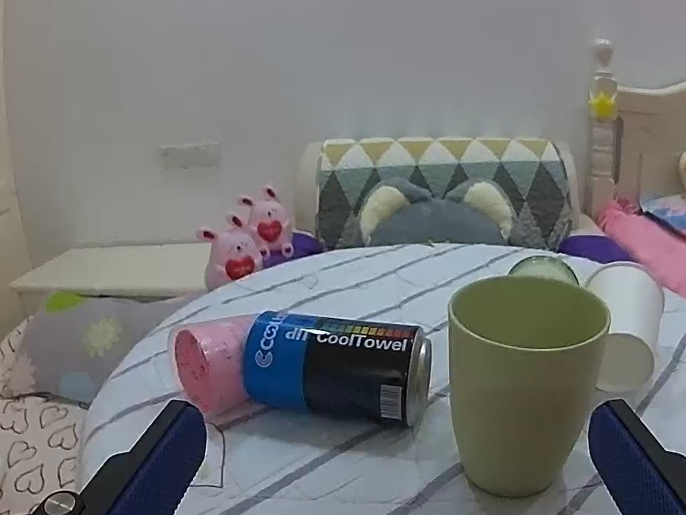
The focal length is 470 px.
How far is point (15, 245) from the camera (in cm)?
148.7
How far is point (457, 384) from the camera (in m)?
0.211
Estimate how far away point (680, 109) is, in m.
1.154
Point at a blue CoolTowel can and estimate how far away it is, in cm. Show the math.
Position in the image: (343, 367)
Edge pixels: (244, 355), (429, 378)
Size in the image = √((429 - 244)² + (378 - 355)²) = 186 px
Physical size ≈ 11.4 cm
Depth = focal length × physical size / size in the image = 470 × 11.4 / 186 = 28.8 cm
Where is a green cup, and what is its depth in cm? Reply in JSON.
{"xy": [537, 385], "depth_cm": 18.4}
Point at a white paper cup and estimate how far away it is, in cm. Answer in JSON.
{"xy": [633, 299], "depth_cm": 30.0}
